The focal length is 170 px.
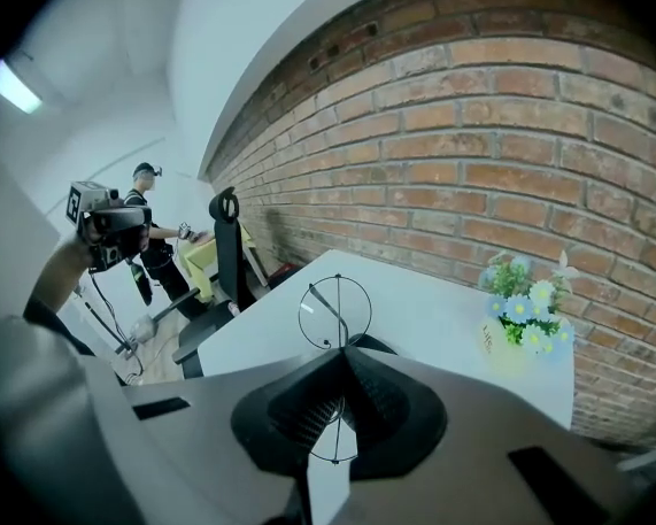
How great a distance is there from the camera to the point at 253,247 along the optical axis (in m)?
1.761

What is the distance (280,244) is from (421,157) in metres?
0.986

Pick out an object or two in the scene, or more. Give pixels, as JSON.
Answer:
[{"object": "thin wire glasses", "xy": [333, 311]}]

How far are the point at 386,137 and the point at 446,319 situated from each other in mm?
441

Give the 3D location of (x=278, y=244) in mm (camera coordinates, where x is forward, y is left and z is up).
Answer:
(1176, 338, 125)

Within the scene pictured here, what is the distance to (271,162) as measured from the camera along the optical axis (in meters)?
0.733

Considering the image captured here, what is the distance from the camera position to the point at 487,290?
328 millimetres

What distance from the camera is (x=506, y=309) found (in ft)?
0.520

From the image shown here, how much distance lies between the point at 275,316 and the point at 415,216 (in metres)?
0.461

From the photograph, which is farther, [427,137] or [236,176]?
[236,176]

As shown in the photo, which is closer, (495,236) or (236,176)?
(495,236)

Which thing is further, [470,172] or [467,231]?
[467,231]

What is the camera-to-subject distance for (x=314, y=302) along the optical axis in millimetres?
487

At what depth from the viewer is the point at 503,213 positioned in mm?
236

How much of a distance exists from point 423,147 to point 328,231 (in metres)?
0.461

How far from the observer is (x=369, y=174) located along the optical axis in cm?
42.7

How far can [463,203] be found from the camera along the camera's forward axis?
0.293m

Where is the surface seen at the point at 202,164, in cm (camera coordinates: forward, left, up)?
(134.7, 118.8, 90.6)
